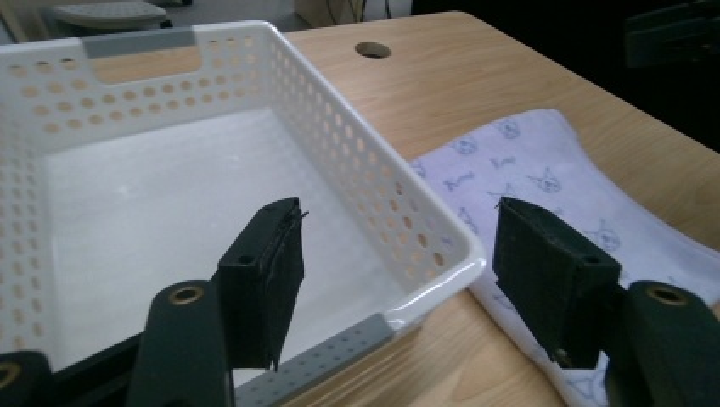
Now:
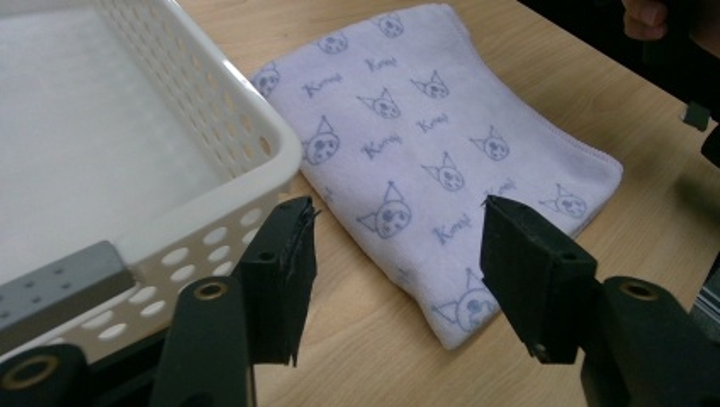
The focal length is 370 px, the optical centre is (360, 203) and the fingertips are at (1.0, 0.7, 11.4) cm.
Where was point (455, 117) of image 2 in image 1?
[569, 210]
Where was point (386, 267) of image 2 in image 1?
[520, 340]
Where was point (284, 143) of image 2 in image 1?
[472, 245]
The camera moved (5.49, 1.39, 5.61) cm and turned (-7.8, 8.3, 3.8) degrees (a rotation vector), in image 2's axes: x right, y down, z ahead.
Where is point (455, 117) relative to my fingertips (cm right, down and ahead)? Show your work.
Same point in image 1: (569, 210)
Lens distortion: small
With the camera's turn undone = (569, 210) rotated by (7.8, -8.3, -3.8) degrees = (503, 149)
Shift in x = 503 - 455 = 48 px
Pixels from centre = 503 - 360 = 143 px
Depth = (focal length · move right - pixels from centre · move ahead) / shift = (370 · 5.49 - 143 · 5.61) / 48 = (2031.3 - 802.23) / 48 = 1229.07 / 48 = 25.6 cm
Right of the camera = (x - centre x) · depth / focal length = (455 - 360) · 25.6 / 370 = 6.6 cm
Down from the camera = (y - centre y) · depth / focal length = (117 - 203) · 25.6 / 370 = -6.0 cm
From the fingertips = (right, down, depth) - fingertips = (6.6, -6.0, 25.6) - (1.0, 0.7, 11.4) = (5.6, -6.7, 14.2) cm
Would the fingertips close on that exact spot? no
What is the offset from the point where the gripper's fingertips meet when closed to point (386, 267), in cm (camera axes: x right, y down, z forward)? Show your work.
Same point in image 1: (520, 340)
Lens distortion: small
With the camera's turn undone = (520, 340) rotated by (7.8, -8.3, -3.8) degrees = (461, 272)
Shift in x = 461 - 386 = 75 px
Pixels from centre = 461 - 360 = 101 px
Depth = (focal length · move right - pixels from centre · move ahead) / shift = (370 · 5.49 - 101 · 5.61) / 75 = (2031.3 - 566.61) / 75 = 1464.69 / 75 = 19.5 cm
Right of the camera = (x - centre x) · depth / focal length = (386 - 360) · 19.5 / 370 = 1.4 cm
Down from the camera = (y - centre y) · depth / focal length = (267 - 203) · 19.5 / 370 = 3.4 cm
From the fingertips = (right, down, depth) - fingertips = (1.4, 3.4, 19.5) - (1.0, 0.7, 11.4) = (0.4, 2.7, 8.1) cm
Would the fingertips close on that exact spot? no
